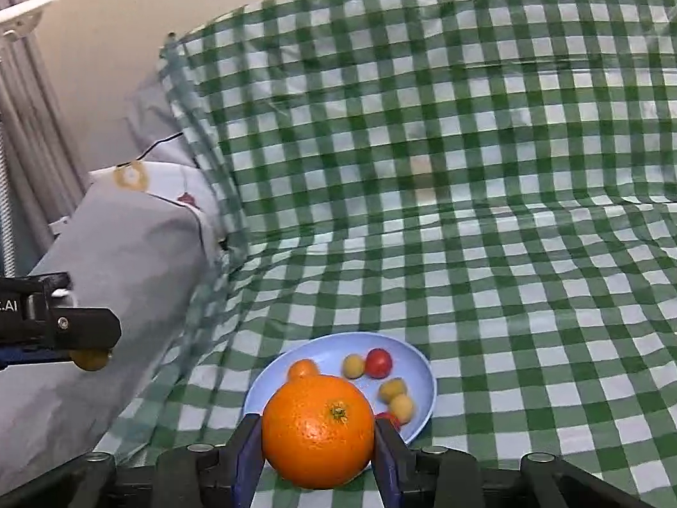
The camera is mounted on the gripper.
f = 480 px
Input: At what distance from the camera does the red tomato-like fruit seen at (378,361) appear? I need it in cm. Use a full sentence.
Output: The estimated depth of the red tomato-like fruit seen at (378,361) from the camera is 50.8 cm.
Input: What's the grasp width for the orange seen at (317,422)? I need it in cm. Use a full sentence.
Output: The orange seen at (317,422) is roughly 3.0 cm across.
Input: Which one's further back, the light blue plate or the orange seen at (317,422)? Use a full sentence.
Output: Of the light blue plate and the orange seen at (317,422), the one sitting further away is the light blue plate.
